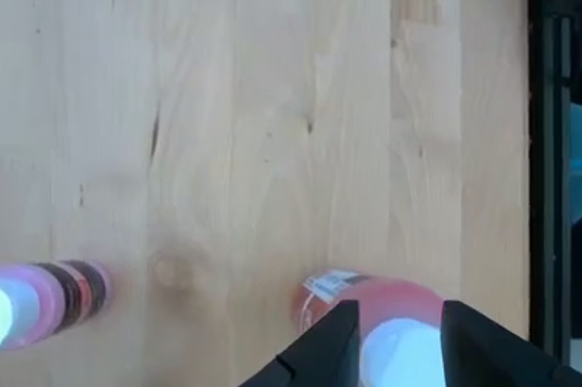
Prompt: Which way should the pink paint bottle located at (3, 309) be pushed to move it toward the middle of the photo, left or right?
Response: right

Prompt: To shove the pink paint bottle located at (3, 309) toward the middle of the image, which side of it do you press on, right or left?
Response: left

